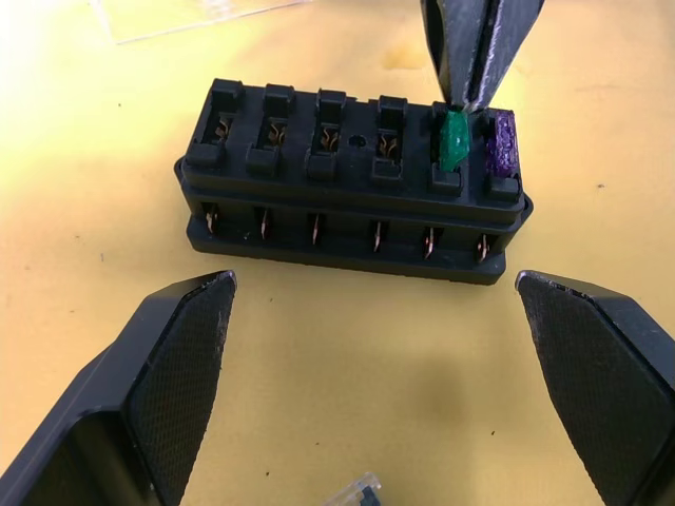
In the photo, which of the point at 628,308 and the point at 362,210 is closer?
the point at 628,308

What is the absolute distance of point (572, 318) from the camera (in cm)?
7.9

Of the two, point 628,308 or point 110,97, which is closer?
point 628,308

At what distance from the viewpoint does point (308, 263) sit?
0.401ft

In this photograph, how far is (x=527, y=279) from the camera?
0.311 feet

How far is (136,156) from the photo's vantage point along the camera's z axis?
0.453ft

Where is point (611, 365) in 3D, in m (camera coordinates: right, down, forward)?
(0.045, 0.020, 0.068)

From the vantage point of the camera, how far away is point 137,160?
0.137 meters

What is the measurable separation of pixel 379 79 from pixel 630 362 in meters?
0.128

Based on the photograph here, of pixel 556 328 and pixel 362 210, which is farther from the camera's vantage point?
pixel 362 210

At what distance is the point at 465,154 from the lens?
10.3 centimetres

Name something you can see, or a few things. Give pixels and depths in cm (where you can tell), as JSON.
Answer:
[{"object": "green fuse", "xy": [454, 140], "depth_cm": 10.2}, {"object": "clear cover", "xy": [180, 14]}, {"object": "purple fuse", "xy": [501, 143], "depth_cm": 10.7}]

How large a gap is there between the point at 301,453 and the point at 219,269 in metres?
0.055

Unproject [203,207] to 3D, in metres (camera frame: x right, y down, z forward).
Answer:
(-0.037, -0.011, 0.114)

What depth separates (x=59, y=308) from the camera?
0.368 feet

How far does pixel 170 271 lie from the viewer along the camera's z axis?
0.120m

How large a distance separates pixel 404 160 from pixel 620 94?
114 millimetres

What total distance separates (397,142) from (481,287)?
0.049 m
